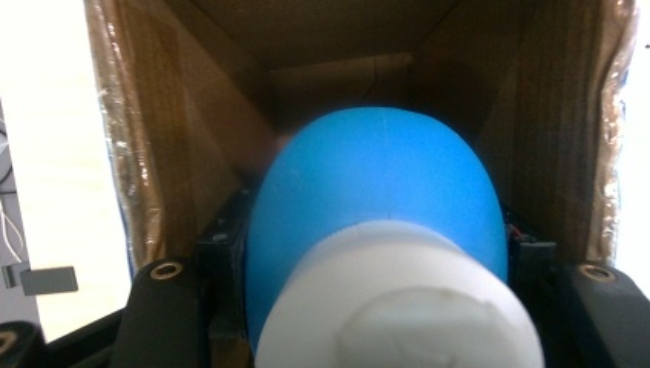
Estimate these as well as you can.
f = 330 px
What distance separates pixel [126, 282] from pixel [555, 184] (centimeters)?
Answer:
Around 29.9 cm.
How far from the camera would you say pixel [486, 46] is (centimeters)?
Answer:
Estimated at 10.1 cm.
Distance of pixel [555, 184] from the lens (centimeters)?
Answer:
7.0 cm.
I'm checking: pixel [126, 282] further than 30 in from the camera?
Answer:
No.
